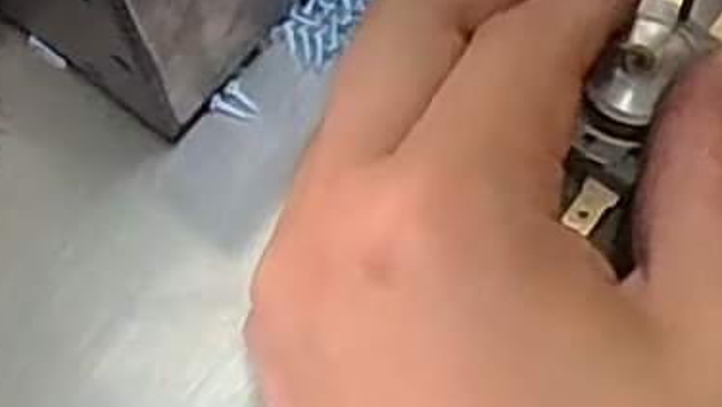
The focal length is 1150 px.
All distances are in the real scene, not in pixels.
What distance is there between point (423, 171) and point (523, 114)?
0.020m

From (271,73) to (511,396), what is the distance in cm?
12.3

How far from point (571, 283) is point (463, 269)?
19mm

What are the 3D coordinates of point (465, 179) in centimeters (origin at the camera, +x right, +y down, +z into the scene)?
(1.6, -0.4, 17.6)

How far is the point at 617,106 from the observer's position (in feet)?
0.726

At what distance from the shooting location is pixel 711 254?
0.203 meters

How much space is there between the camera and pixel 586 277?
0.601ft

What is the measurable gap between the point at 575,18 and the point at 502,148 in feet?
0.126

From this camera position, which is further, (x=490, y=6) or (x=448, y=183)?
(x=490, y=6)

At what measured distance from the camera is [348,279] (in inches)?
7.26

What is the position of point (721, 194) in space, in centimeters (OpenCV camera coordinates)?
(6.5, -0.1, 20.9)

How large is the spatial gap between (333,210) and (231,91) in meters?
0.091

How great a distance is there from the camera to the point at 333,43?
0.276 metres

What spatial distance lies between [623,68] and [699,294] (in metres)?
0.048

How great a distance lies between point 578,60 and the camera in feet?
0.650

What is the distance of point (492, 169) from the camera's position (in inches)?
7.00

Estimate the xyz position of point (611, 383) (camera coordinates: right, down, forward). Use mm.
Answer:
(40, 29, 183)

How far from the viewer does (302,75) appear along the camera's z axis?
0.275 metres

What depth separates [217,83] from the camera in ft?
0.884
